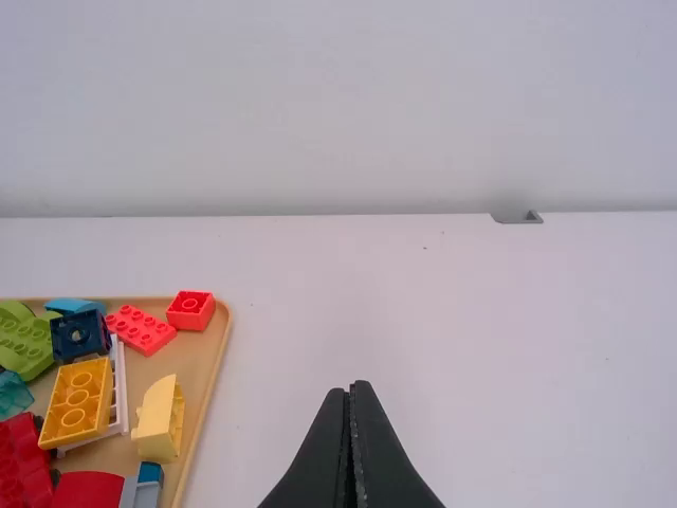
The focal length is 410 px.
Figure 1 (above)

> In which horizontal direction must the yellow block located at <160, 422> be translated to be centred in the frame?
Right.
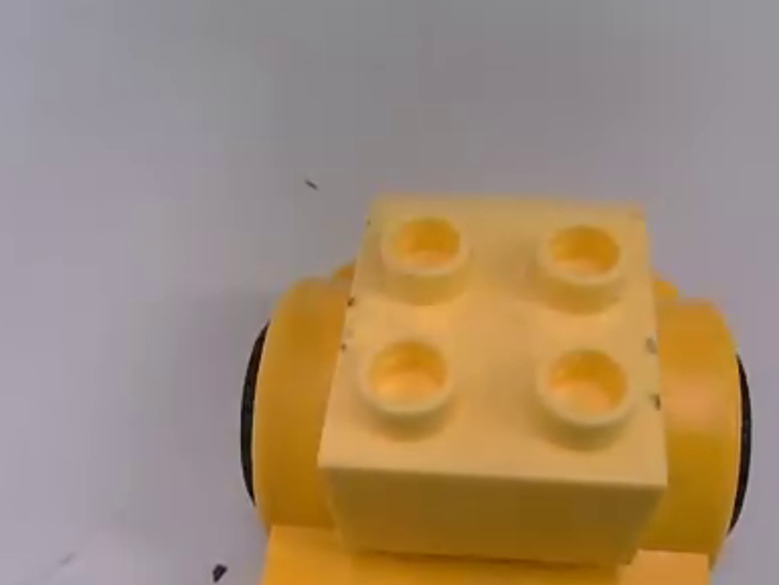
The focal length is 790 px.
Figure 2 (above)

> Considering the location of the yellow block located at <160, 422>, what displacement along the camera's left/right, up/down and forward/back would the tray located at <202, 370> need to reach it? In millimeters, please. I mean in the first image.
Left by 2 mm / down by 14 mm / back by 72 mm.
